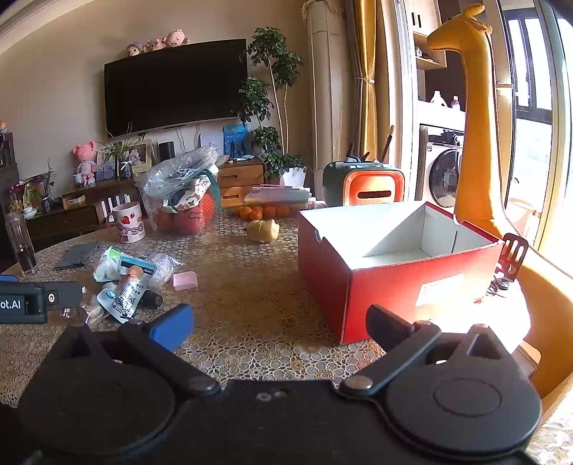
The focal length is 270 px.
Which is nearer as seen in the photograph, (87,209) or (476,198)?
(476,198)

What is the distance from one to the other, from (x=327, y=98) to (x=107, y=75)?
1.79 meters

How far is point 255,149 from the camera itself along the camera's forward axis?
1985 millimetres

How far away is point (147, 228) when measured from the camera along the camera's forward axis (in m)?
0.72

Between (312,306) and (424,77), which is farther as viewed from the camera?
(424,77)

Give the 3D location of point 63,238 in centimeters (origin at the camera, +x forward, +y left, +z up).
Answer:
(171.5, 185.4, 5.3)

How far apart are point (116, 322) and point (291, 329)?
272 mm

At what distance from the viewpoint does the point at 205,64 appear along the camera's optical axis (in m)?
1.65

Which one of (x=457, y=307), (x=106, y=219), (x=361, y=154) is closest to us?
(x=457, y=307)

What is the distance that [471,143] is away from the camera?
24.64 inches

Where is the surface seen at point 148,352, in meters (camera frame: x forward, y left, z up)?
(0.067, 0.039, -0.032)

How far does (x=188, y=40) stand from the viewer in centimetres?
156.3

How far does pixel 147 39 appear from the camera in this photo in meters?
1.50

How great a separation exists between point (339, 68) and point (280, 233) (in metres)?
1.57

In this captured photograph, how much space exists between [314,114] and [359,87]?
409mm

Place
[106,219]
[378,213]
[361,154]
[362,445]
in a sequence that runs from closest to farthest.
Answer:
1. [362,445]
2. [378,213]
3. [361,154]
4. [106,219]

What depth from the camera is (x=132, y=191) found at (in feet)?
6.39

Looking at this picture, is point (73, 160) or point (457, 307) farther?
point (73, 160)

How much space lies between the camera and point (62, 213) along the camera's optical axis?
1.63m

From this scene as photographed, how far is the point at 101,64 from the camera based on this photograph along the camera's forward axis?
148.8 centimetres

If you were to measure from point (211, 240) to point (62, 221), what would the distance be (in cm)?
195.4

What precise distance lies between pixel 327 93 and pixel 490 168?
138.3 cm

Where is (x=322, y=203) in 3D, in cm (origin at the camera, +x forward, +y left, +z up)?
(84.8, -13.2, 13.2)
